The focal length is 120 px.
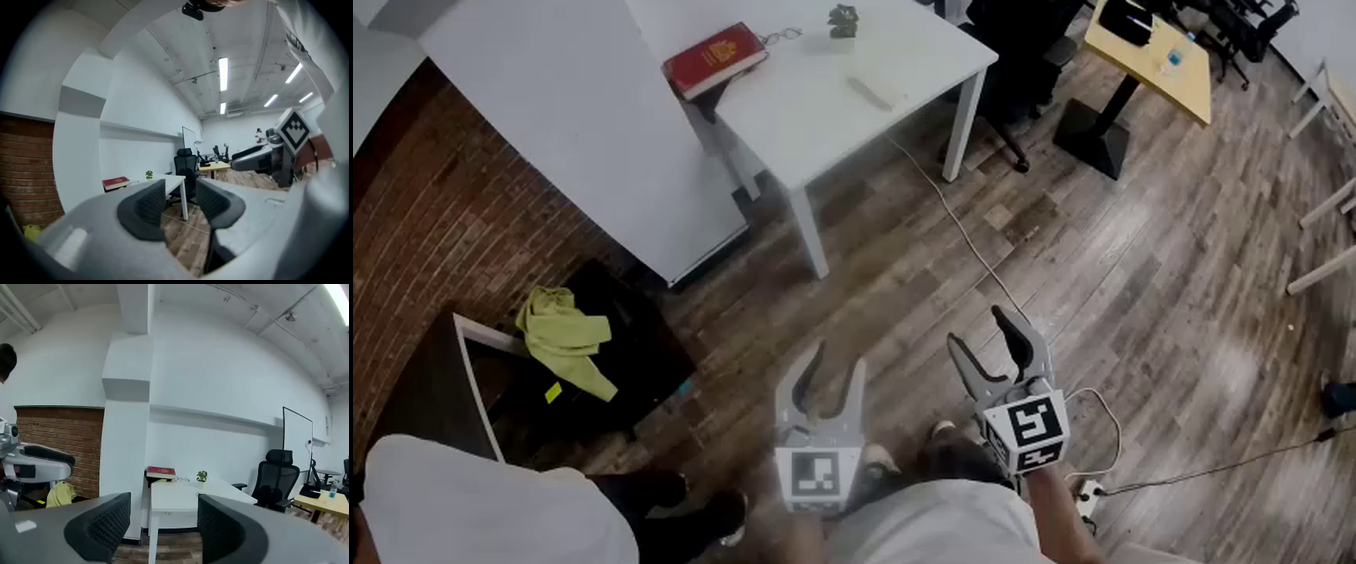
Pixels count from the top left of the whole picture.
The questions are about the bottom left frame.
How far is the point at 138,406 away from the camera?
1.000 m

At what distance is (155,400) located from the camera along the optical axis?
1058mm

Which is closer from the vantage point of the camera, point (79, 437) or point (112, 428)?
point (112, 428)

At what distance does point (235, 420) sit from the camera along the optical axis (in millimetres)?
1350

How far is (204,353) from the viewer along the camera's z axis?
1.237 meters

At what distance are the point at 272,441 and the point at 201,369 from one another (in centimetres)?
140.3

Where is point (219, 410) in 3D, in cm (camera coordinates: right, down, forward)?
(45.3, -13.8, 115.9)

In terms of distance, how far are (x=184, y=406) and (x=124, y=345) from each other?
2.576 feet

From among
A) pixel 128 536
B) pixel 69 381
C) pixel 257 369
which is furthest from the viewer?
pixel 257 369

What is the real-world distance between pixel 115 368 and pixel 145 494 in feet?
3.909

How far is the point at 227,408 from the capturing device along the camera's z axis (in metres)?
1.183

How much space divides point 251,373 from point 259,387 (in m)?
0.208

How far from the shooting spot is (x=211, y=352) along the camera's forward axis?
4.125 feet

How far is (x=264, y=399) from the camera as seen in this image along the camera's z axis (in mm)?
1313

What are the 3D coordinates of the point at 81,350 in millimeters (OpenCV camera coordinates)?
(-1034, -890, 1014)

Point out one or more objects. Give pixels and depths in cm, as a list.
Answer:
- table (180, 494): 74.0 cm

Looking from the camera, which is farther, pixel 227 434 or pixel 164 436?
pixel 227 434

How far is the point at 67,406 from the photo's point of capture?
0.995 m
